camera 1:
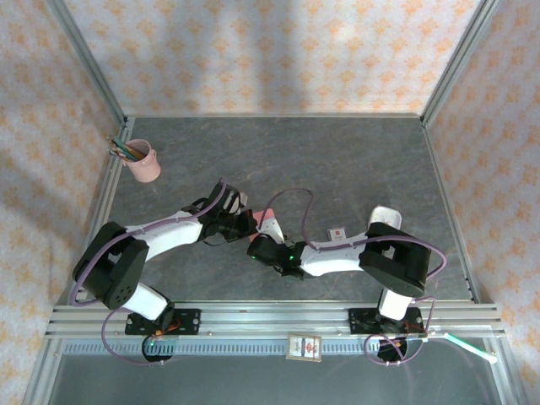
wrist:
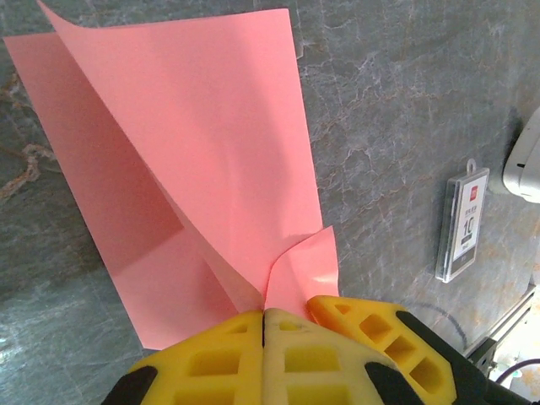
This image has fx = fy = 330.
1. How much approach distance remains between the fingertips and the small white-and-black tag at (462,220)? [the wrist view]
6.6 inches.
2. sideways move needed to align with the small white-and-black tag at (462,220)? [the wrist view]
6.1 inches right.
